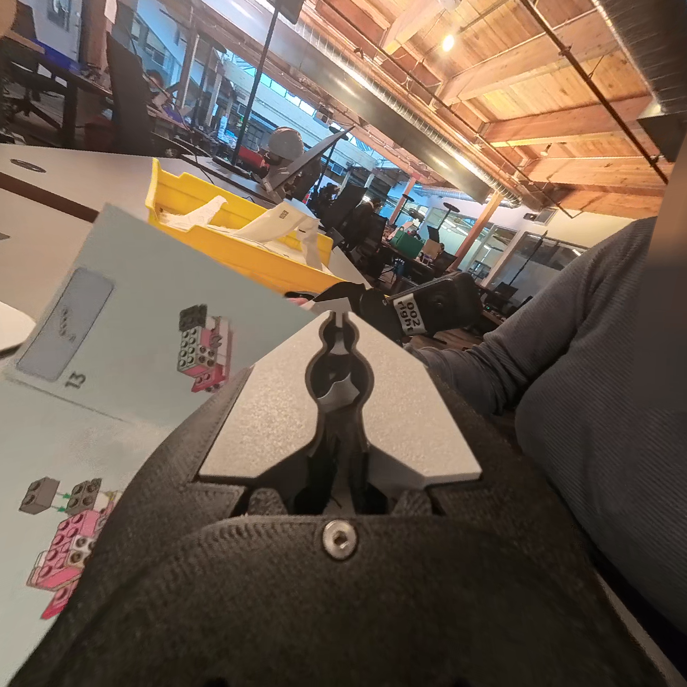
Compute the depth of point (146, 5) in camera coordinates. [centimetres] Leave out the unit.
404.2
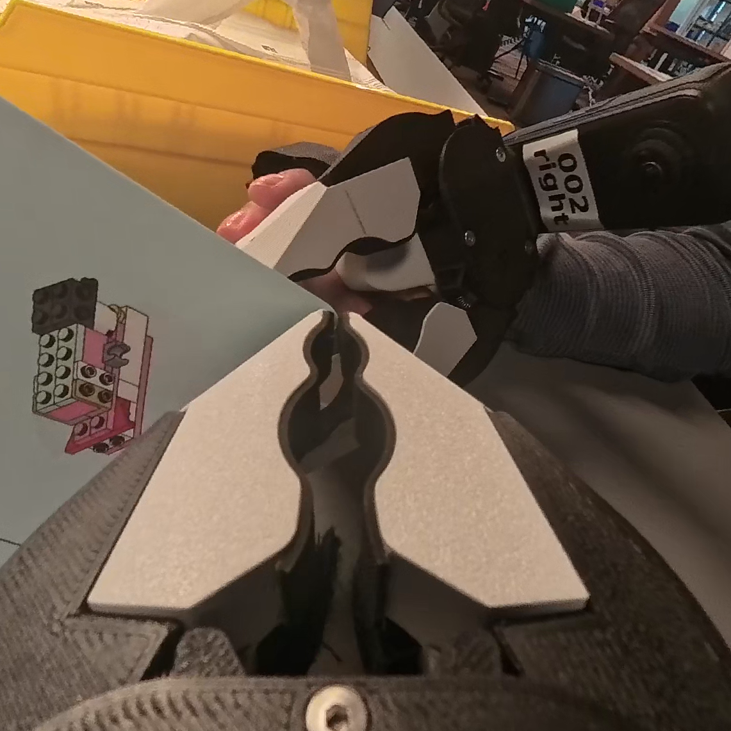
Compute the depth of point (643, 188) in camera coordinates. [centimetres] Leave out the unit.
17.8
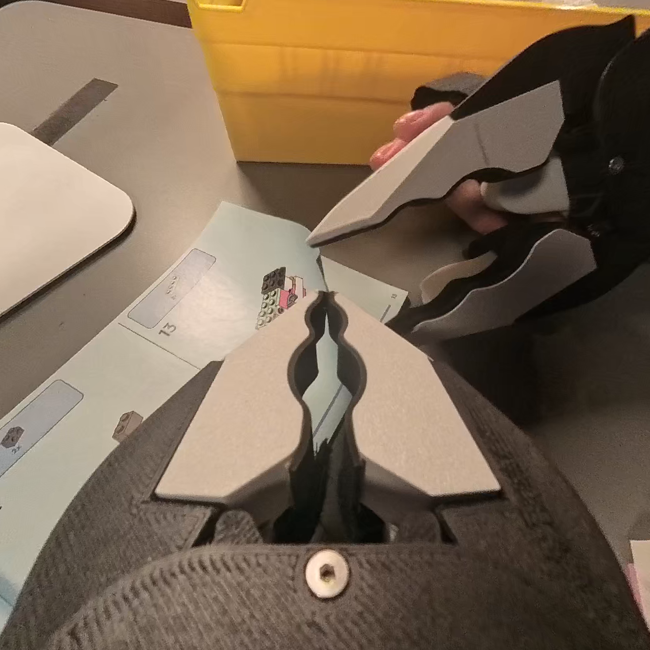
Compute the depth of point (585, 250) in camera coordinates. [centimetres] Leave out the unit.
14.3
